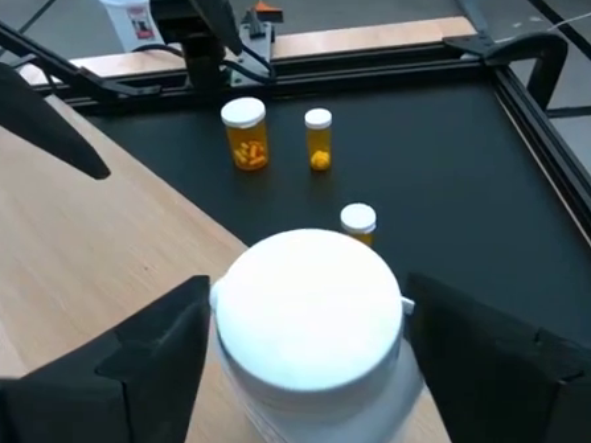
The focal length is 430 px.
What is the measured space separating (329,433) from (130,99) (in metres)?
0.567

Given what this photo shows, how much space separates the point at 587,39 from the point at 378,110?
227.4cm

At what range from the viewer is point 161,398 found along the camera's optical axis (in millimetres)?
70

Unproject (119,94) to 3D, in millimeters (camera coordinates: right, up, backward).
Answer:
(-238, 172, -561)

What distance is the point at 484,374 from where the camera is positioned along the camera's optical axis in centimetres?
7.6

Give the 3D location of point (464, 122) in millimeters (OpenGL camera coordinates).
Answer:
(191, 113, -500)

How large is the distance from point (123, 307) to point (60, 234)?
68 millimetres

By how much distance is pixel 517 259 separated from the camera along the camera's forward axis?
0.370 m

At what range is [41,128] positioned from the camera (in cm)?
14.7

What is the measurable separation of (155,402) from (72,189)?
0.218 meters

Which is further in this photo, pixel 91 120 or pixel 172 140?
pixel 91 120

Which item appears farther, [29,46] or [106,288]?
[29,46]

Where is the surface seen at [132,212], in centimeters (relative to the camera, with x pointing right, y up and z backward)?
(-9.0, 0.5, -23.1)

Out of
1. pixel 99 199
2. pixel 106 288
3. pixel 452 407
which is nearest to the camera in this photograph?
pixel 452 407

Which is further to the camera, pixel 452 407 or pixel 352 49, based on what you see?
pixel 352 49

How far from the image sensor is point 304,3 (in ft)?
9.338

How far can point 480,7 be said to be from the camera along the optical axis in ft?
8.487

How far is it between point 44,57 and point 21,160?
0.329 metres

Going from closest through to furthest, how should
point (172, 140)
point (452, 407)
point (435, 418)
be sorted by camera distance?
1. point (452, 407)
2. point (435, 418)
3. point (172, 140)

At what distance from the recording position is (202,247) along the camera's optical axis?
21.0 centimetres

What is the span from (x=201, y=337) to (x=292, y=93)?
510 mm

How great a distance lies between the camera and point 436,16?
2.528 m

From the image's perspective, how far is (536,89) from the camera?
0.569 metres
